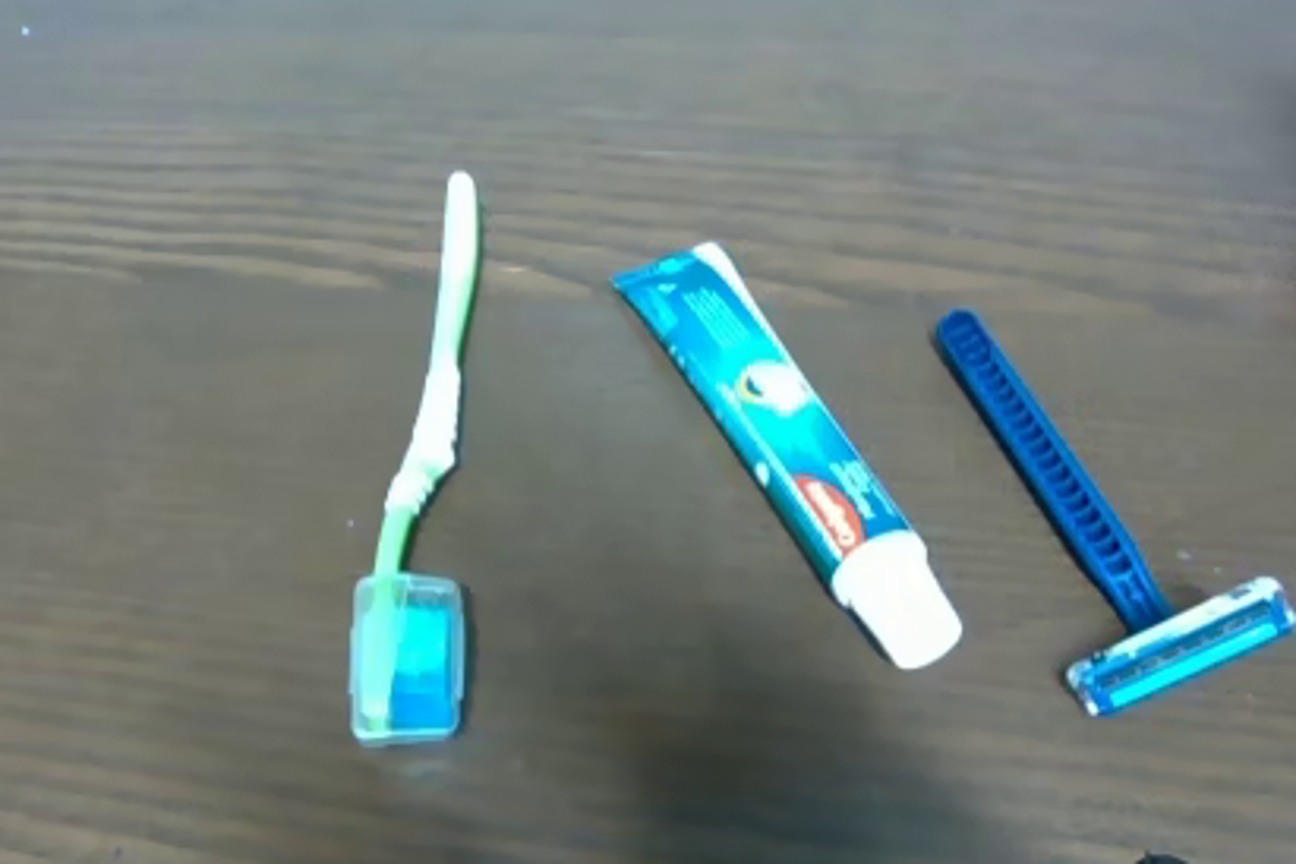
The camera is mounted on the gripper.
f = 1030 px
### how far away is the toothpaste tube at [682, 291] from the camera in this shot
A. 27.2 cm
B. 13.7 cm
A. 27.2 cm

### Determine the physical width of the toothpaste tube at [682, 291].
A. 4.3 cm
B. 2.3 cm
C. 0.6 cm
D. 1.2 cm
B. 2.3 cm

### Find the distance between the green toothbrush at [411, 603] and the blue razor at [1187, 644].
A. 27.1 cm
B. 16.4 cm
B. 16.4 cm

